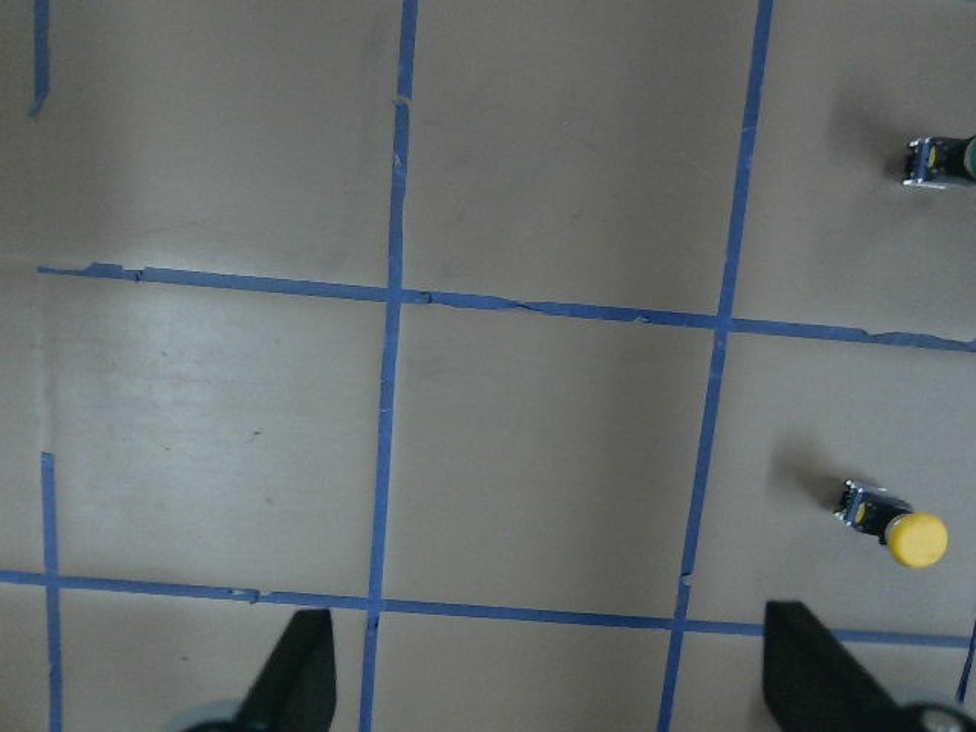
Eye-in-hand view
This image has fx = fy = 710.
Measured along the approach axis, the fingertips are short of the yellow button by 298 mm.
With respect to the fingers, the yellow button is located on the right.
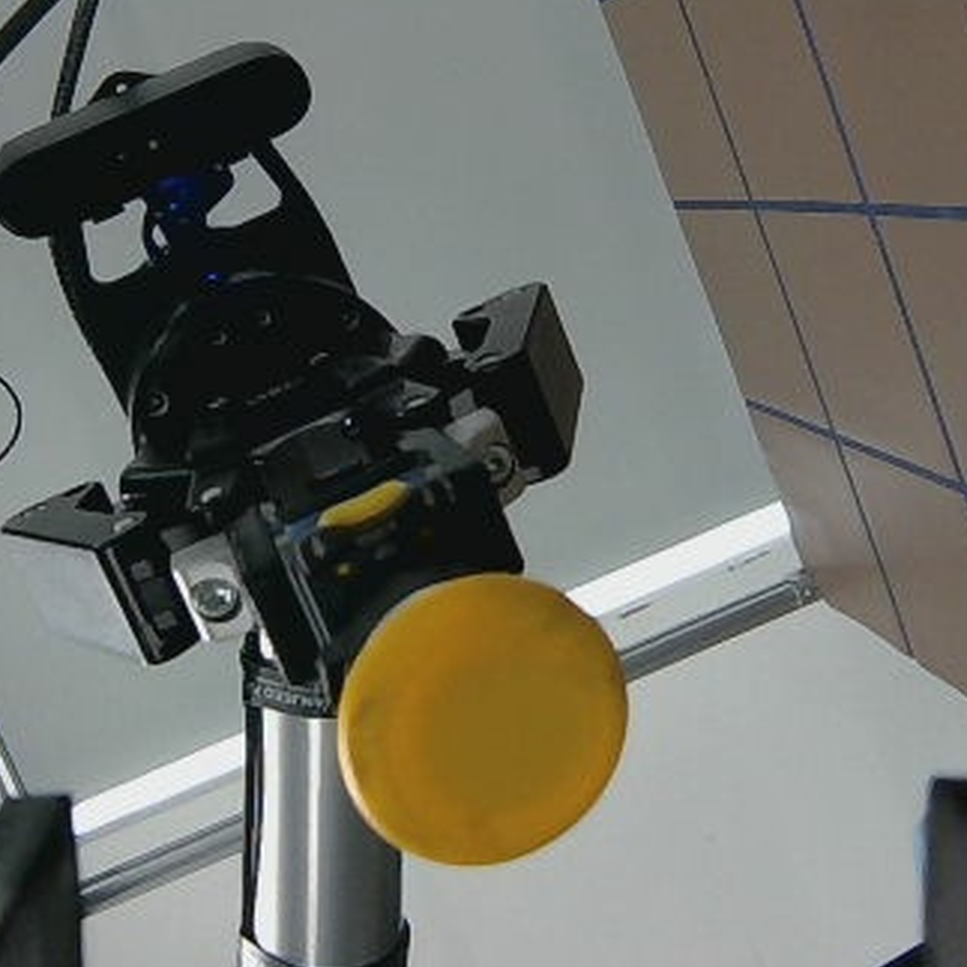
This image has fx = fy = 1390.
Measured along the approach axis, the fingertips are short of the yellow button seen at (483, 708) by 22 mm.
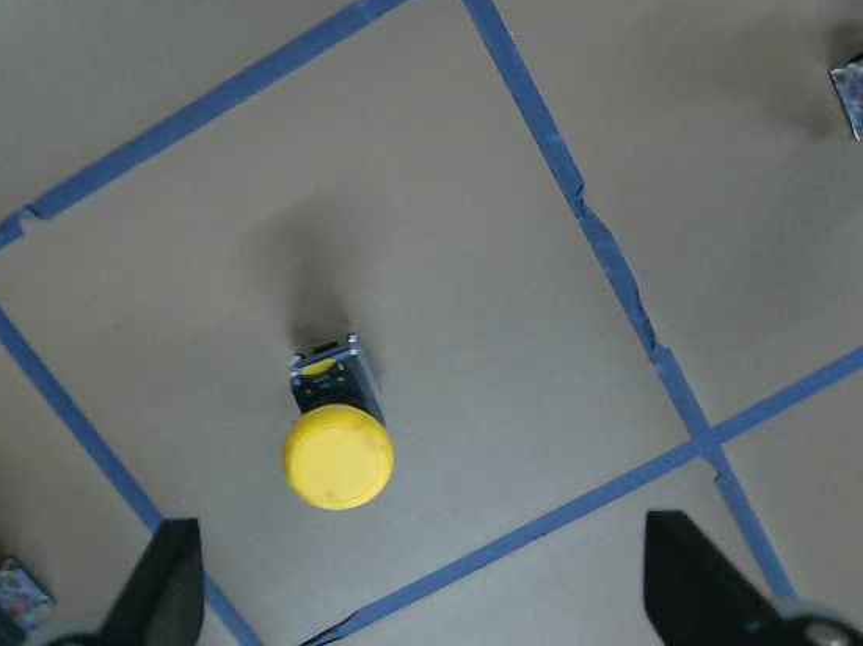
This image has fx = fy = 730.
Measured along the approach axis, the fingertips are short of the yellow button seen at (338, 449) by 87 mm.
